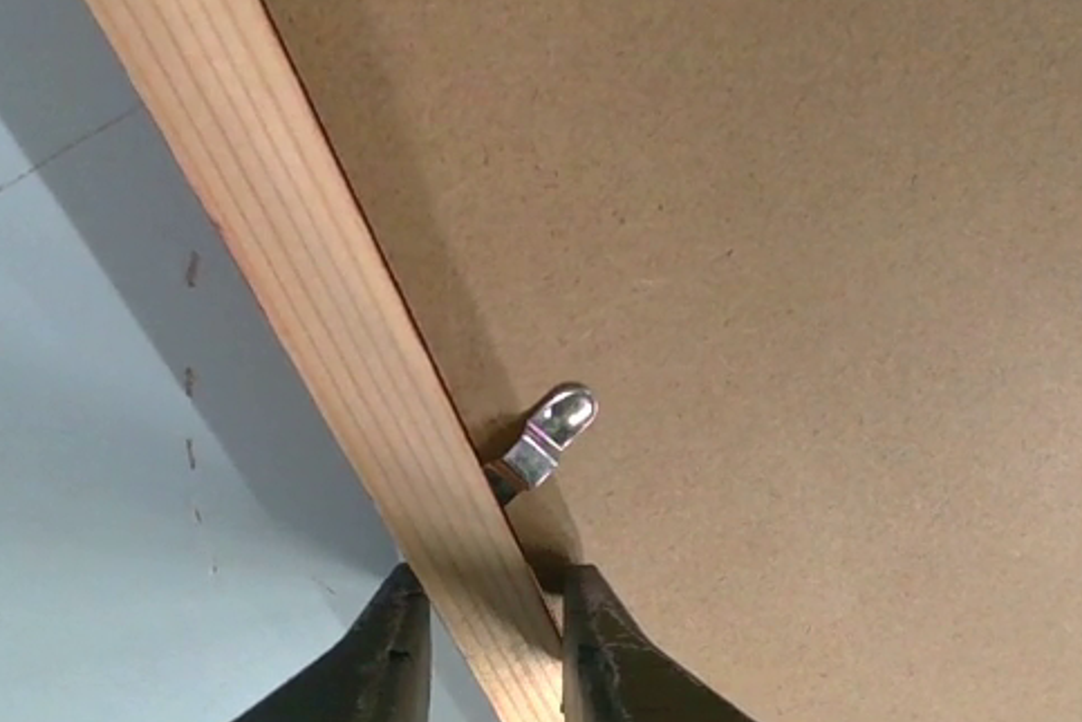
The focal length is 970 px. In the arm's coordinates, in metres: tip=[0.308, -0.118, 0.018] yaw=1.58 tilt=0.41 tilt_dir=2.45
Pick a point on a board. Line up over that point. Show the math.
Board: at (948, 261)
Where the gripper would land: (502, 588)
Error right in the picture ≈ 0.070 m
Error up in the picture ≈ 0.044 m
Picture right, in the arm's axes = (cos(yaw), sin(yaw)) = (cos(1.58), sin(1.58)) = (-0.009, 1.000)
Picture up, in the arm's axes = (-sin(yaw), cos(yaw)) = (-1.000, -0.009)
Move = error right × picture right + error up × picture up = 0.070 × (-0.009, 1.000) + 0.044 × (-1.000, -0.009) = (-0.045, 0.070) m
New position = tip + move = (0.308, -0.118) + (-0.045, 0.070) = (0.263, -0.048) m
Distance to move = √((-0.045)² + 0.070²) = 0.083 m
Lined up already (within 0.02 m)? 0.083 ≥ 0.02, so no
